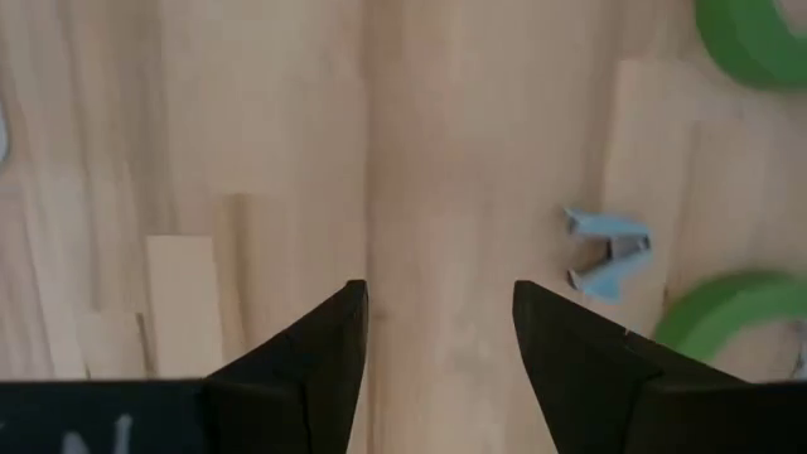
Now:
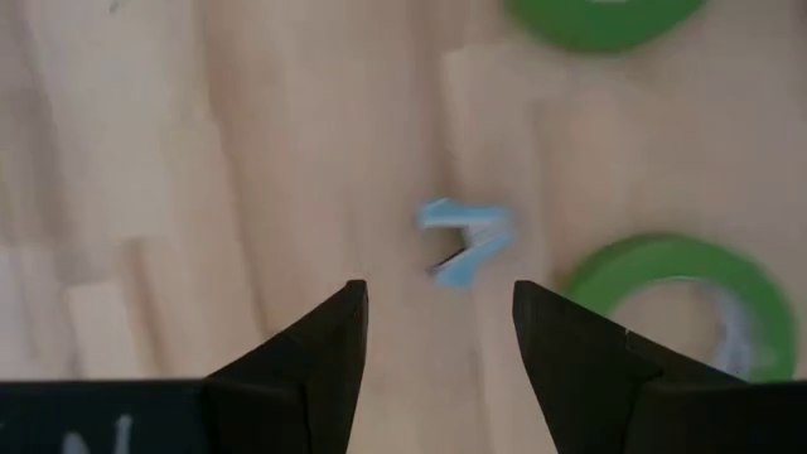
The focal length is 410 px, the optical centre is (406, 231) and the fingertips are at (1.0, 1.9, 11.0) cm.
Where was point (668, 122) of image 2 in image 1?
out of view
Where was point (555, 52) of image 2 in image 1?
[727, 78]
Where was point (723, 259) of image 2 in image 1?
out of view
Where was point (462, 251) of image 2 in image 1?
[603, 263]
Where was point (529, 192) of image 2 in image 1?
[667, 211]
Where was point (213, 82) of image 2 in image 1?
[369, 38]
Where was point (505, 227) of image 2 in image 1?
[644, 244]
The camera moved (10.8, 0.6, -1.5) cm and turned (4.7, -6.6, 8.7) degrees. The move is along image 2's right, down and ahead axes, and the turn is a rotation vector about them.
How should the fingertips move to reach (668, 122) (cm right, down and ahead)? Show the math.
Match in image 1: out of view, so can't triangulate
Depth ≈ 22.4 cm
Right of the camera ≈ 14.5 cm
Down from the camera ≈ -6.0 cm
Offset = (right, down, depth) - fingertips = (14.5, -6.0, 22.4) - (1.0, 1.9, 11.0) = (13.5, -7.9, 11.4) cm
Between the fingers? no
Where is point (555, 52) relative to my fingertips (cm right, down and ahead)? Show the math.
Match in image 1: (727, 78)
Lens distortion: small
Without the rotation = (727, 78) rotated by (-4.7, 6.6, -8.7) degrees = (771, 49)
Disparity in x = 771 - 555 = 216 px
Pixels from centre = 771 - 406 = 365 px
Depth = (focal length · move right - pixels from centre · move ahead) / disparity = (410 · 10.8 - 365 · (-1.5)) / 216 = (4428 - (-547.5)) / 216 = 4975.5 / 216 = 23.0 cm
Right of the camera ≈ 8.5 cm
Down from the camera ≈ -10.2 cm
Offset = (right, down, depth) - fingertips = (8.5, -10.2, 23.0) - (1.0, 1.9, 11.0) = (7.5, -12.1, 12.0) cm
Between the fingers? no
